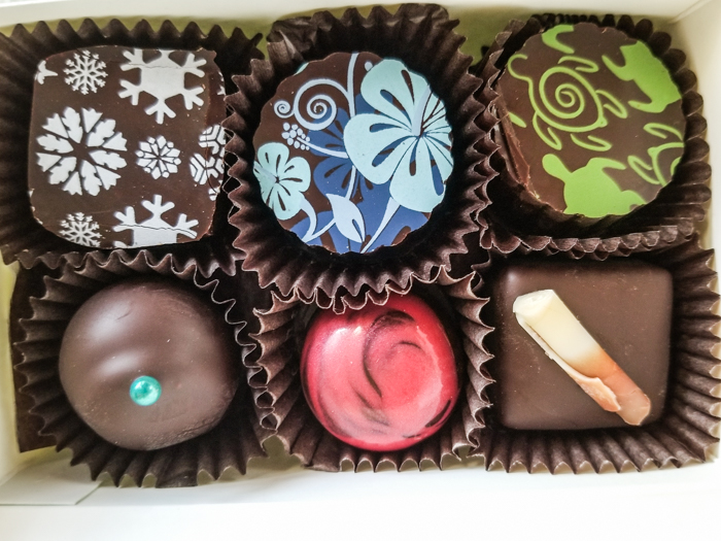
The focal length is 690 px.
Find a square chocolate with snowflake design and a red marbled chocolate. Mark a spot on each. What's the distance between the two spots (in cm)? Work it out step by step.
Square chocolate with snowflake design: pixel (127, 145), depth ≈ 10.0 cm
Red marbled chocolate: pixel (381, 373), depth ≈ 9.8 cm
Gap across the image ≈ 5.0 cm
Depth gap = 10.0 - 9.8 = 0.2 cm
Straight-line distance = sqrt(gap across the image^2 + depth gap^2) = sqrt(5.0^2 + 0.2^2) = 5.0 cm
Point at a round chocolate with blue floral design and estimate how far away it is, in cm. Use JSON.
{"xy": [352, 151], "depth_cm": 10.0}
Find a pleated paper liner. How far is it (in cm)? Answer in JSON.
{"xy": [55, 407], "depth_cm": 10.6}
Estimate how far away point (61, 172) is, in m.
0.100
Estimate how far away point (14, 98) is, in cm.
10.4
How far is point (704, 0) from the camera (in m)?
0.101
